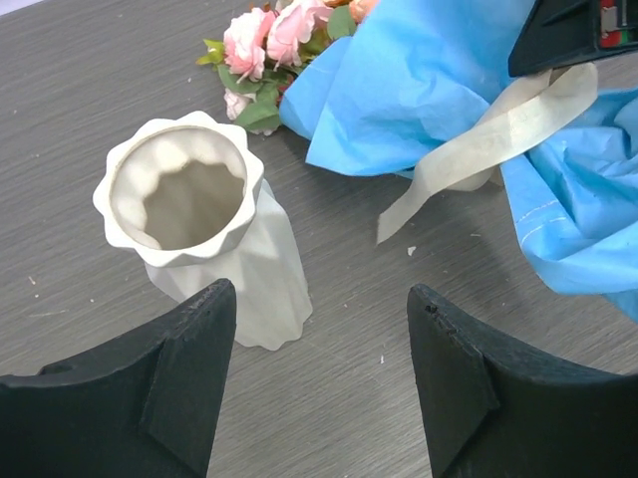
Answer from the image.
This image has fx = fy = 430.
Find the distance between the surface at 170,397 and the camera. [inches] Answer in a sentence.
Along the camera's viewing axis, the surface at 170,397 is 3.5 in out.
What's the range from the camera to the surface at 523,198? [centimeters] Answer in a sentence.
The depth of the surface at 523,198 is 23.8 cm.
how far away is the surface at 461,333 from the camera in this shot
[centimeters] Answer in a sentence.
In camera coordinates, the surface at 461,333 has a depth of 9.6 cm.
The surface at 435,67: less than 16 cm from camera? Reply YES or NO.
NO.
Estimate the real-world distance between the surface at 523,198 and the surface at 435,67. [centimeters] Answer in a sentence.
Measured in 3D, the distance from the surface at 523,198 to the surface at 435,67 is 12.2 cm.
